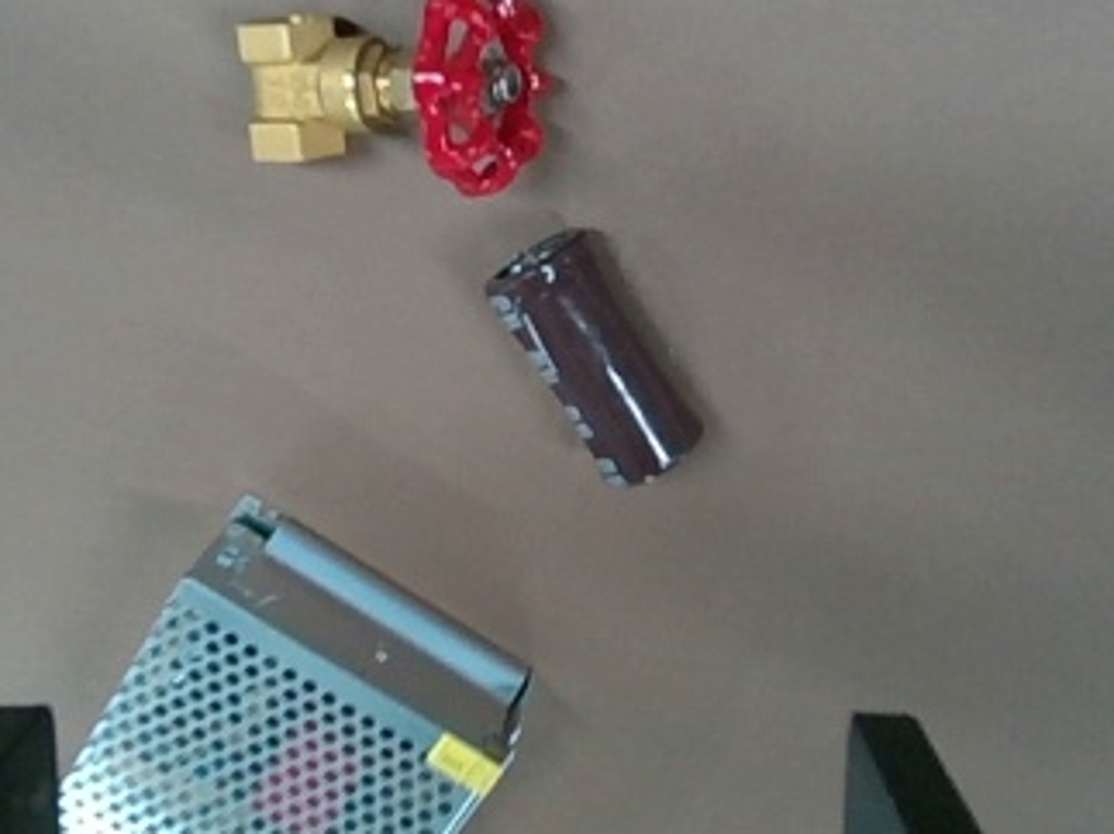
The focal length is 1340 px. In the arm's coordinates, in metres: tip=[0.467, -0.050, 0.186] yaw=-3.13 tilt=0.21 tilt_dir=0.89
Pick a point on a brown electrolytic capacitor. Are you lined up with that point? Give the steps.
Brown electrolytic capacitor: at (550, 298)
Where the gripper would land: (587, 360)
Gap right in the picture ≈ -0.010 m
Gap up in the picture ≈ 0.015 m
Picture right, in the arm's axes = (cos(yaw), sin(yaw)) = (cos(-3.13), sin(-3.13)) = (-1.000, -0.012)
Picture up, in the arm's axes = (-sin(yaw), cos(yaw)) = (0.012, -1.000)
Move = gap right · picture right + gap up · picture up = -0.010 · (-1.000, -0.012) + 0.015 · (0.012, -1.000) = (0.010, -0.015) m
New position = tip + move = (0.467, -0.050) + (0.010, -0.015) = (0.477, -0.065) m
Distance to move = √(0.010² + (-0.015)²) = 0.018 m
Lined up (within 0.02 m)? 0.018 < 0.02, so yes
